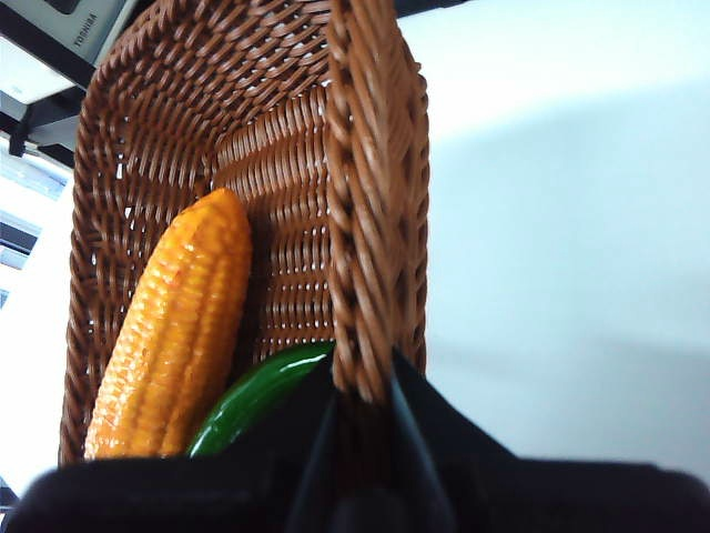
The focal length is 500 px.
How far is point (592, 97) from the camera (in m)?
0.337
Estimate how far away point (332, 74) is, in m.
0.119
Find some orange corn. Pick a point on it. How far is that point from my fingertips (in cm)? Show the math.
Where the fingertips would meet: pixel (363, 361), depth ≈ 13.4 cm
Orange corn: pixel (169, 365), depth ≈ 19.4 cm
Forward = object depth - fingertip depth = 19.4 - 13.4 = 6.0 cm
Right of the fingertips ≈ -7.5 cm
Down from the fingertips ≈ 1.3 cm
Straight-line distance = √(forward² + right² + down²) = √(6.0² + (-7.5)² + 1.3²) = 9.7 cm
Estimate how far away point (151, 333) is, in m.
0.196
